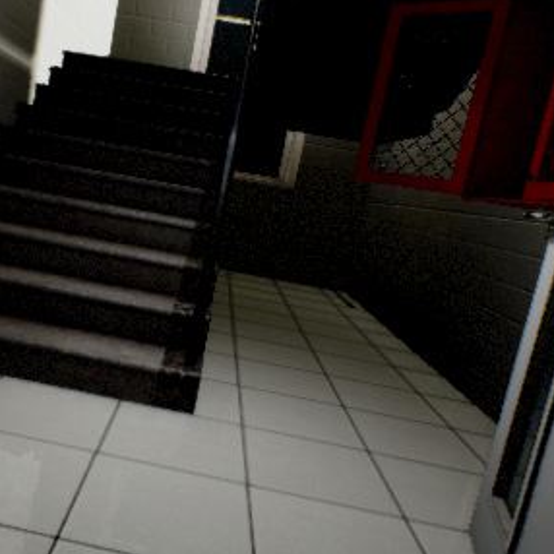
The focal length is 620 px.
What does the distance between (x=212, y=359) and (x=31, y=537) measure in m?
1.92

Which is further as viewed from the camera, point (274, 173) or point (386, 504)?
point (274, 173)

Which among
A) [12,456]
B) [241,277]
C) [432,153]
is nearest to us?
[12,456]

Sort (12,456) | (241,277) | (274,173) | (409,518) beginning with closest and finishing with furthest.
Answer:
1. (12,456)
2. (409,518)
3. (241,277)
4. (274,173)

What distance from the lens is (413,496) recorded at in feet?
7.41

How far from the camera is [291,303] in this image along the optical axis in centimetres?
566

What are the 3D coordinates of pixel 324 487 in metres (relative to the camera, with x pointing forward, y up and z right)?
(2.15, -0.70, 0.14)

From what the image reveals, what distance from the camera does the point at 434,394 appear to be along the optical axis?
12.1 feet

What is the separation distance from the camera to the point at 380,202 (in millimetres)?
6390

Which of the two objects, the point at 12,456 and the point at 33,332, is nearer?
the point at 12,456

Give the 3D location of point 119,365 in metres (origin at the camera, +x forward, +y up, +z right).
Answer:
(2.40, -0.35, -0.64)

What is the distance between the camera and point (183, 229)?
326cm

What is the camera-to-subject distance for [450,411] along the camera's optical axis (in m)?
3.40

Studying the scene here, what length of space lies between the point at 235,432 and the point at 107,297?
0.81m

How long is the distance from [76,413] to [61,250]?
39.7 inches

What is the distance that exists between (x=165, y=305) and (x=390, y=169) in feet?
13.2

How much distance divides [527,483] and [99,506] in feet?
3.47

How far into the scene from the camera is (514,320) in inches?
134

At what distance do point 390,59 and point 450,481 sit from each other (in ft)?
7.72

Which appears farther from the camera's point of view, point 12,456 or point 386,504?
point 386,504

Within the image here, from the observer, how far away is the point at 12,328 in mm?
2459

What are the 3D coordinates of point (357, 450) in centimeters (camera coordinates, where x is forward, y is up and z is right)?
(256, -68, 29)

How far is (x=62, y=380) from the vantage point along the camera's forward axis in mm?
2412
